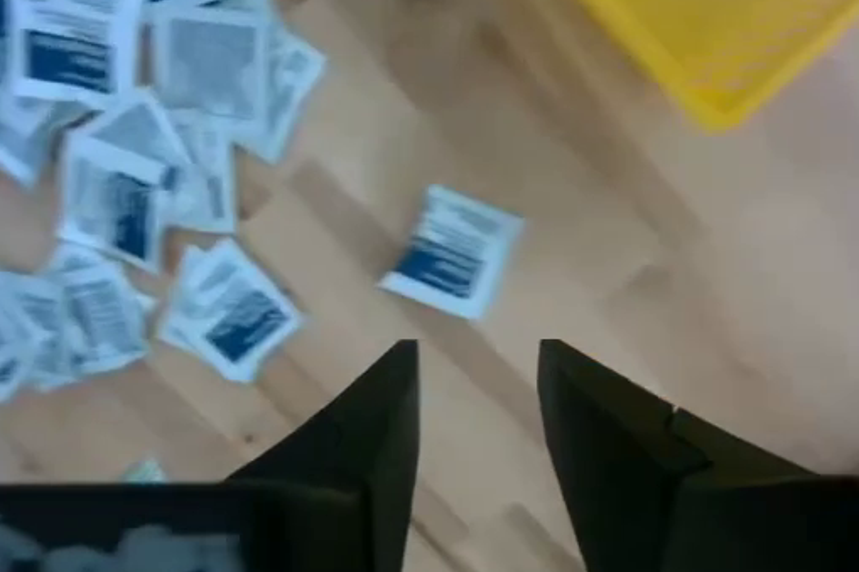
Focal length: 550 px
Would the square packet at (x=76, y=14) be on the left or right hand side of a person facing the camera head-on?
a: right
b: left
a
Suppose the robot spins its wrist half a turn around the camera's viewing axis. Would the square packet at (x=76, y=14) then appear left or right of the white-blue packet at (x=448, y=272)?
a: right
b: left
a
